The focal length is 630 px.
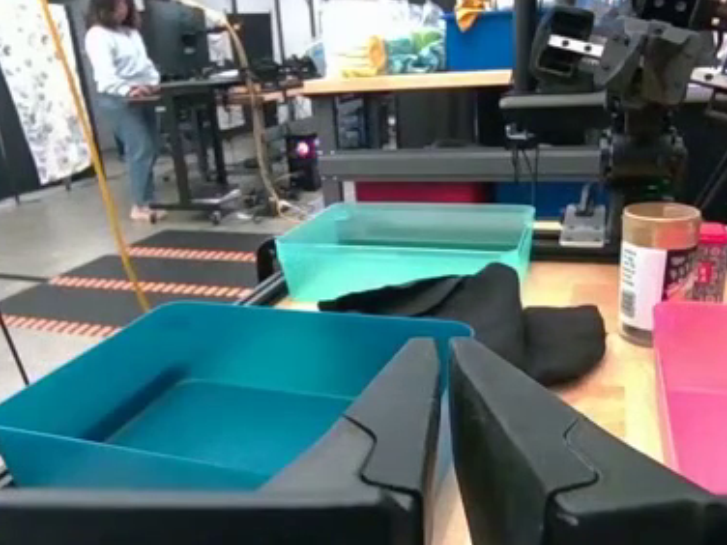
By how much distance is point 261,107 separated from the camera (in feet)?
16.722

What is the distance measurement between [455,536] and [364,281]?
1.095 feet

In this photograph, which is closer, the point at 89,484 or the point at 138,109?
the point at 89,484

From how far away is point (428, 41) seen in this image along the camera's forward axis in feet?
8.178

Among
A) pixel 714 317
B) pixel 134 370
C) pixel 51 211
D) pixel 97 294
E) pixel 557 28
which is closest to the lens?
pixel 714 317

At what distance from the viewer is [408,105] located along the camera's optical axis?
8.842 ft

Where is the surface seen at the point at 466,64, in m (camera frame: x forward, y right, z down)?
(2.405, 0.403, -0.808)

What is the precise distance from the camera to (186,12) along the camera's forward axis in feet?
14.992

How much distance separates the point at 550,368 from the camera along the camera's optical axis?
46.2cm

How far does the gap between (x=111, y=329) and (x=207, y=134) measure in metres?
2.522

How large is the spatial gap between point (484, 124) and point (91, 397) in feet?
7.709

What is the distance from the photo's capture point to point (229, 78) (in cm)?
478.1

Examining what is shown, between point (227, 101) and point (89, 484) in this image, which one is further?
point (227, 101)

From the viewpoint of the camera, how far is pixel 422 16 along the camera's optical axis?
2.537 meters

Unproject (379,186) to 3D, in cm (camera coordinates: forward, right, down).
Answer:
(271.2, 7.3, -37.4)

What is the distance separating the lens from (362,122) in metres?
2.781

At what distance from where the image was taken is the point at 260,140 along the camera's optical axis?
16.463ft

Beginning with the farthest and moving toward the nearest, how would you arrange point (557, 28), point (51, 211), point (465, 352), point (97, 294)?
point (51, 211) > point (97, 294) > point (557, 28) > point (465, 352)

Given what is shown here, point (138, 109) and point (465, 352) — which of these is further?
point (138, 109)

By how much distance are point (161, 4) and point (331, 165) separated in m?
2.654

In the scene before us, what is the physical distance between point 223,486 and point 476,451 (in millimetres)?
243

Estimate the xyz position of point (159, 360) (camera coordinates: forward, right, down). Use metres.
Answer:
(0.499, -0.161, 0.069)

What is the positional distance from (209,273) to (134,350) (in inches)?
128.68
